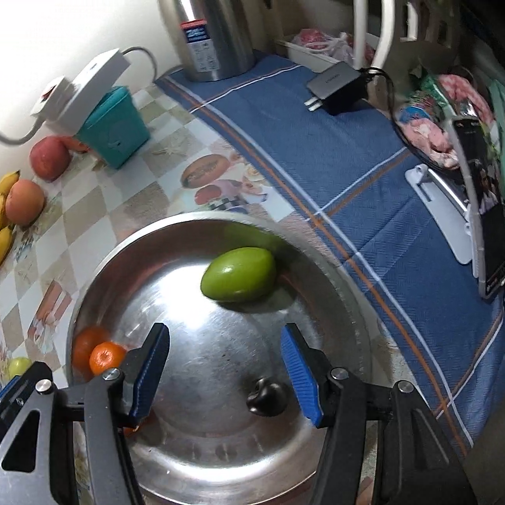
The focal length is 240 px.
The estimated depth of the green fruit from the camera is 163 mm.
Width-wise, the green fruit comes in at 54 mm.
